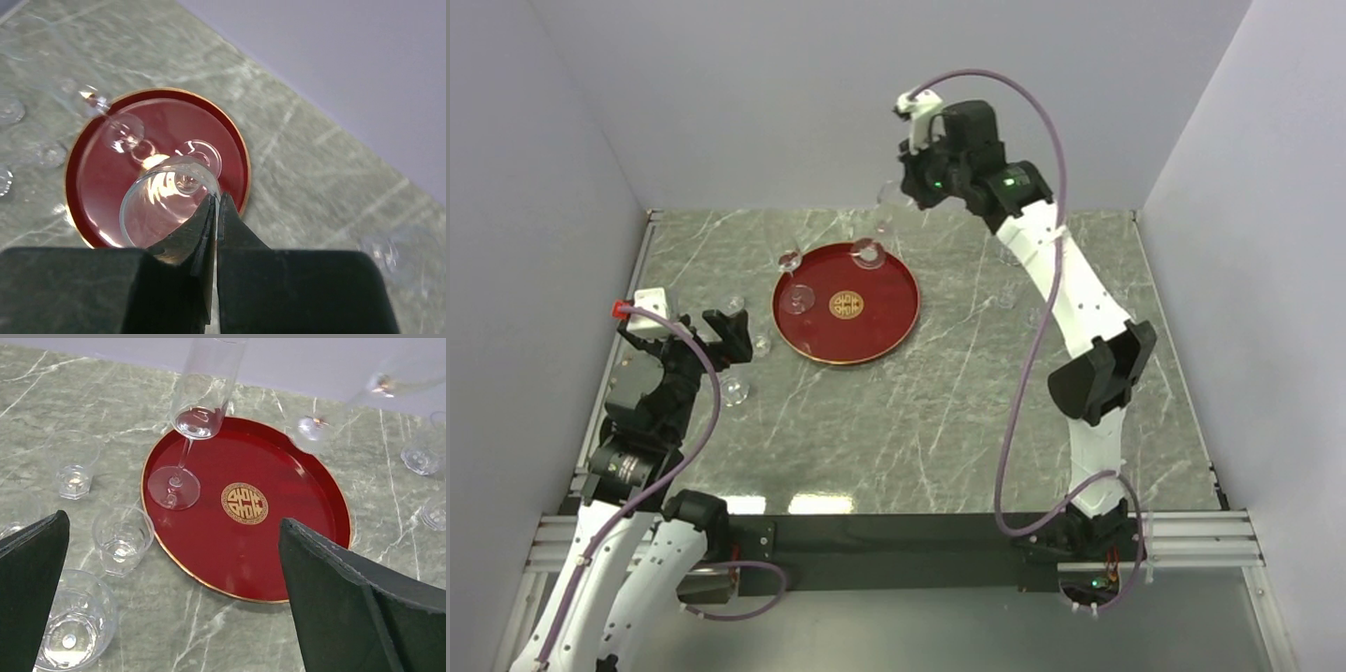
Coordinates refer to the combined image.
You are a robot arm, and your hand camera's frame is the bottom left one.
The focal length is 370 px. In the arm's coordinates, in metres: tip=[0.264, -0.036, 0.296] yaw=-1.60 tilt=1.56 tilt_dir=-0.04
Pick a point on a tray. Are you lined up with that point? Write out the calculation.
Tray: at (263, 555)
Going straight down, the gripper lands at: (114, 670)
Gap right in the image ≈ 0.175 m
Gap up in the image ≈ 0.145 m
Image right, in the arm's axes = (cos(yaw), sin(yaw)) = (cos(-1.60), sin(-1.60)) = (-0.029, -1.000)
Image up, in the arm's axes = (-sin(yaw), cos(yaw)) = (1.000, -0.029)
Move = gap right × image right + gap up × image up = 0.175 × (-0.029, -1.000) + 0.145 × (1.000, -0.029) = (0.140, -0.179) m
Target = tip + move = (0.264, -0.036) + (0.140, -0.179) = (0.404, -0.215) m
Distance to move = √(0.140² + (-0.179)²) = 0.227 m
Lined up (within 0.02 m)? 0.227 ≥ 0.02, so no
